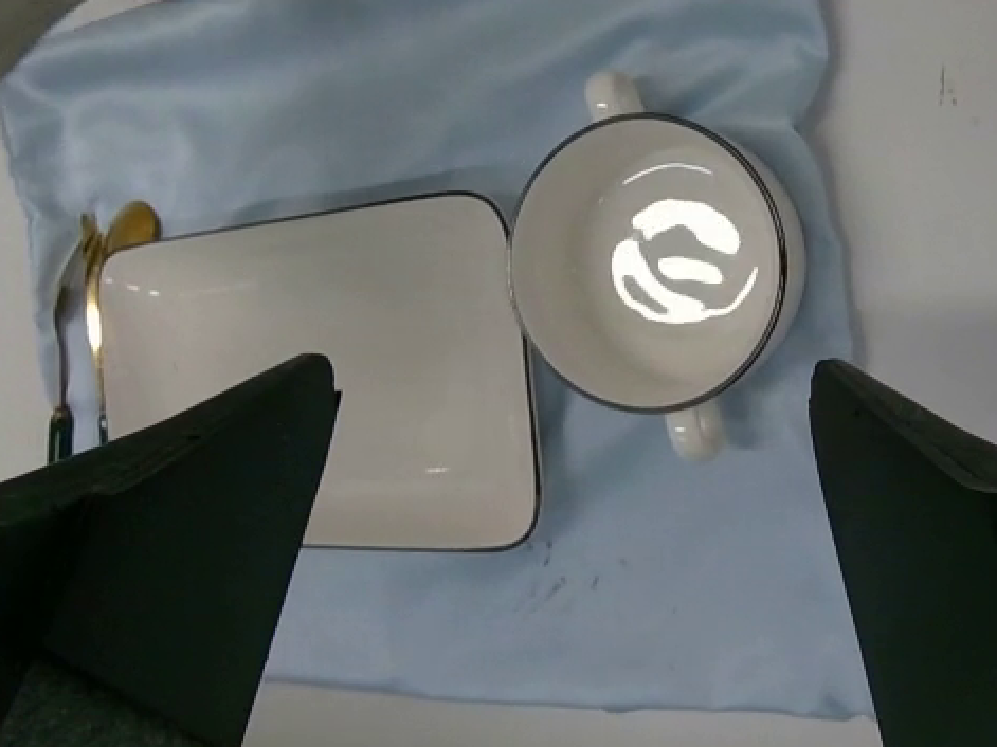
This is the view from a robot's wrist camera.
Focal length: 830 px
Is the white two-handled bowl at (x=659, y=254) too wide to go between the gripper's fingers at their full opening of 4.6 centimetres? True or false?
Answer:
true
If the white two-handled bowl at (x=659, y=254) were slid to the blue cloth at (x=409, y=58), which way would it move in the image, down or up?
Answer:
up
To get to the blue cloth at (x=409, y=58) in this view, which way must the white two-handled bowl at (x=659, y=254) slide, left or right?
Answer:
left
